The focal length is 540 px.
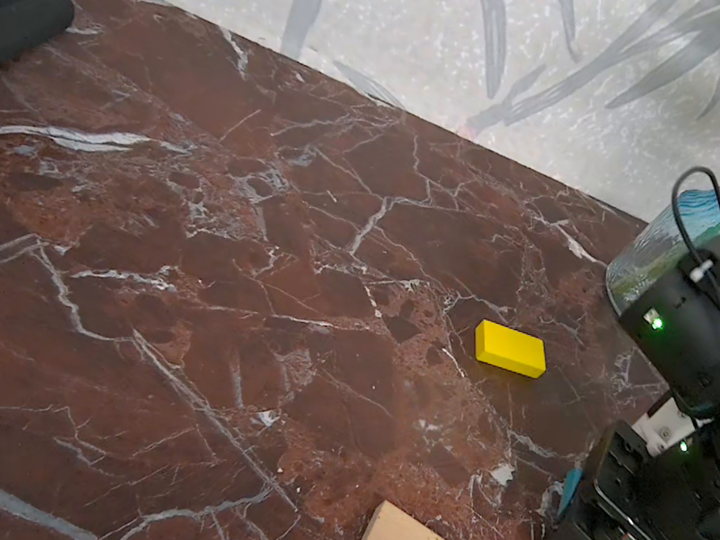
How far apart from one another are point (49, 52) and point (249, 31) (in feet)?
0.580

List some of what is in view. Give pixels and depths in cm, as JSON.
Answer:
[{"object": "short yellow block", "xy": [510, 348], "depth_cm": 43.4}]

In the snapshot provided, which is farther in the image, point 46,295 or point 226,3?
point 226,3

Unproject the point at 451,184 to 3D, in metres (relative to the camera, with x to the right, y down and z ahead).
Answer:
(0.097, -0.079, 0.560)

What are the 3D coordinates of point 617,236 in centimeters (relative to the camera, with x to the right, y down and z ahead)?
(31.7, -3.9, 63.0)

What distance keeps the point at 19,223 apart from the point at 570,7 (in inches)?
19.61

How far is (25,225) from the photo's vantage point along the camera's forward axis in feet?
1.219

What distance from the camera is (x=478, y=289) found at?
48.3cm

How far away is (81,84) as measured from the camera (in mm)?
459

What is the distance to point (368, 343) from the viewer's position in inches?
16.01

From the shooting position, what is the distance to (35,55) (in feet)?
1.511

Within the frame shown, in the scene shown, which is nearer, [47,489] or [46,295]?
[47,489]

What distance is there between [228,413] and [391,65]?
39.6cm

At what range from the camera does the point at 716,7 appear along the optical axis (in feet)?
1.738

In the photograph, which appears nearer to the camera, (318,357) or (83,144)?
(318,357)

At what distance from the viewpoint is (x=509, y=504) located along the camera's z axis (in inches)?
14.37

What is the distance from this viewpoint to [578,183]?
66.0cm

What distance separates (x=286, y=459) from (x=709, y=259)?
0.258 m
